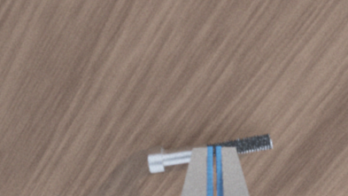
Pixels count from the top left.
Operator question: is the bolt on the right of the gripper? Yes or no?

no

What advance is still needed to bring the fingertips level with the bolt? Measure in cm. Roughly is fine. Say it as you would aloud.

one centimetre

